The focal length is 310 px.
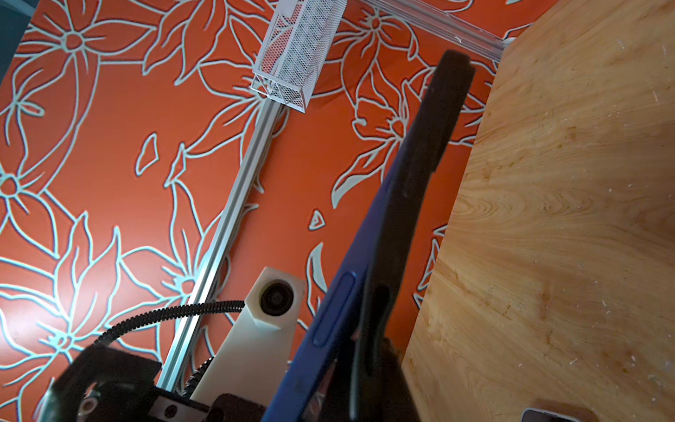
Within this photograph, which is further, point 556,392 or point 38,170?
point 38,170

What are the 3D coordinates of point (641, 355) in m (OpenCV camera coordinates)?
(0.207, 0.092, 0.203)

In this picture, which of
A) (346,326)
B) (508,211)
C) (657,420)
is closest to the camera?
(346,326)

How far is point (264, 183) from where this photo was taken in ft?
2.221

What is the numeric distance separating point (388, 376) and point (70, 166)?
0.813 meters

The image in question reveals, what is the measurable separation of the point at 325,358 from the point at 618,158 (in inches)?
12.96

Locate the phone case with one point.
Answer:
[332, 311]

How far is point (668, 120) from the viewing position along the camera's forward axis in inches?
8.65

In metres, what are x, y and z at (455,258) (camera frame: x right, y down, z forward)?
(0.208, 0.077, 0.536)

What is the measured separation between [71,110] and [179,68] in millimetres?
221

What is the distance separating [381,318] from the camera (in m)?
0.073

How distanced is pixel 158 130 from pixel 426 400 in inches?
26.80

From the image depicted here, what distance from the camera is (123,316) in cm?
68.5

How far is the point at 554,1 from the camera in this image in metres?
0.481

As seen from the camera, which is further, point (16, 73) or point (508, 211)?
point (16, 73)

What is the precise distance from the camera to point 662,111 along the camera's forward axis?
227mm

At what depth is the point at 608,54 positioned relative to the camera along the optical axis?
11.96 inches

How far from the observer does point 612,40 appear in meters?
0.304
